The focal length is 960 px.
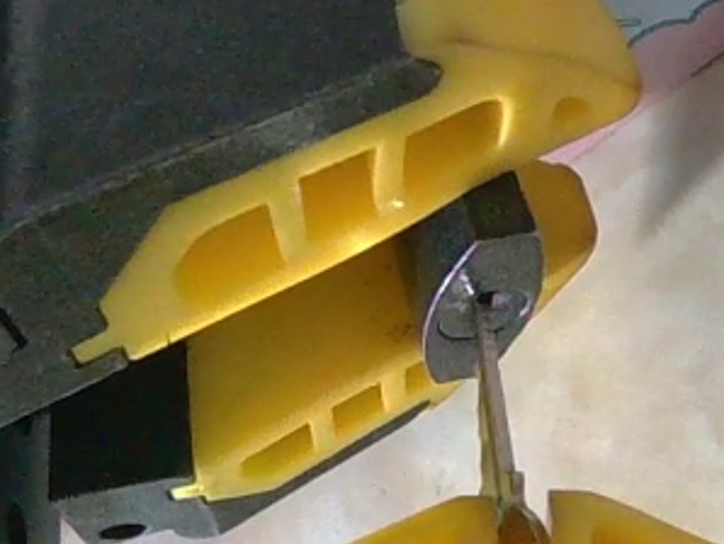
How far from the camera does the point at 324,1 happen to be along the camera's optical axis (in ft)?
0.275

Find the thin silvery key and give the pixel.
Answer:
(494, 418)

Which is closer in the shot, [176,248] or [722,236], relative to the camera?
[176,248]

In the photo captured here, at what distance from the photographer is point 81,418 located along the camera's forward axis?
11.6 centimetres

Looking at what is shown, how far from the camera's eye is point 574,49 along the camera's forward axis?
91 millimetres

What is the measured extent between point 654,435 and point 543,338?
0.031 meters

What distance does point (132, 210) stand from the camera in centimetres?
7.7

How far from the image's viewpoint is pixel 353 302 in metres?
0.117

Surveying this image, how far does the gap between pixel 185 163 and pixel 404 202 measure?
0.075 ft

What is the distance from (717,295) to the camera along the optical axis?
0.121 metres

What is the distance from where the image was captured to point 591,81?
0.305 feet

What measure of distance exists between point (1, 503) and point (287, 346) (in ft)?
0.114

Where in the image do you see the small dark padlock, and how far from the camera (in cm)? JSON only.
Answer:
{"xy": [494, 280], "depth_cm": 11.0}

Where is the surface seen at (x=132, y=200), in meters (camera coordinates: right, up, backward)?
(-0.017, 0.006, -0.076)

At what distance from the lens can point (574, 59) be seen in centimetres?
9.1

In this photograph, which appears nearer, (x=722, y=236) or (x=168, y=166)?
(x=168, y=166)

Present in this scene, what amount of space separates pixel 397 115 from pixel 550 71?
0.017 metres

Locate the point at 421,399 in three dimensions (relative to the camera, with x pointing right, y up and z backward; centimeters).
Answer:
(0.8, -1.7, -12.9)

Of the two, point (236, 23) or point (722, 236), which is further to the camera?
point (722, 236)
